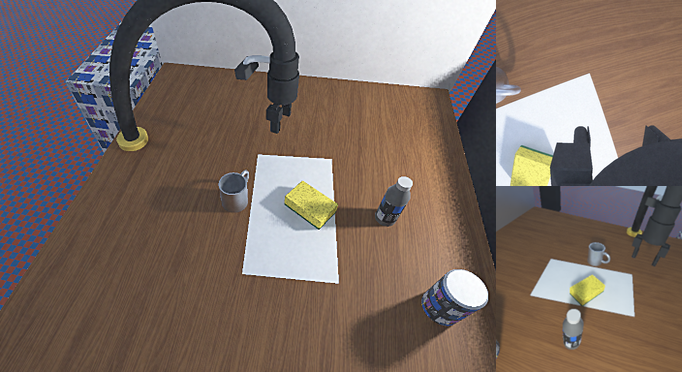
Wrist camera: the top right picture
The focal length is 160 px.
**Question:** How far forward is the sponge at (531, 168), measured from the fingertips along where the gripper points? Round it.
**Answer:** 4 inches.

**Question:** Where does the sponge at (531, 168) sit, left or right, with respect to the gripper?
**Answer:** Left.

